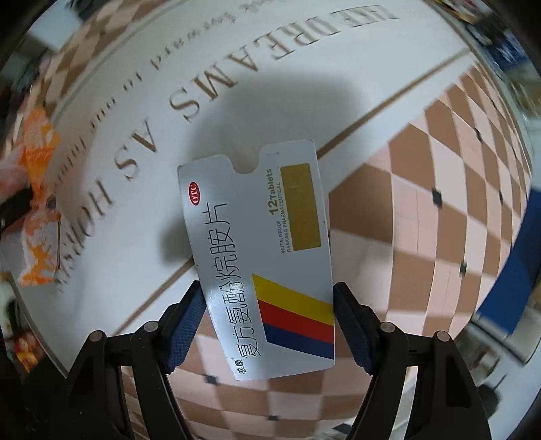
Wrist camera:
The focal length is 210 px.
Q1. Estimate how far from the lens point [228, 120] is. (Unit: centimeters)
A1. Around 11.3 centimeters.

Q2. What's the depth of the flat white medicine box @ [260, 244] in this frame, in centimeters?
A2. That's 9.0 centimeters.

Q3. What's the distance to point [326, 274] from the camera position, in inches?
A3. 3.6 inches, roughly.

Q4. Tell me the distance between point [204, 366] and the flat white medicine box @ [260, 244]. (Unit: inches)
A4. Straight line: 4.2 inches.

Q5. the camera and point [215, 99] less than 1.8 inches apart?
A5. no

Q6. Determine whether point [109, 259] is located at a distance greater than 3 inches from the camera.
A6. yes

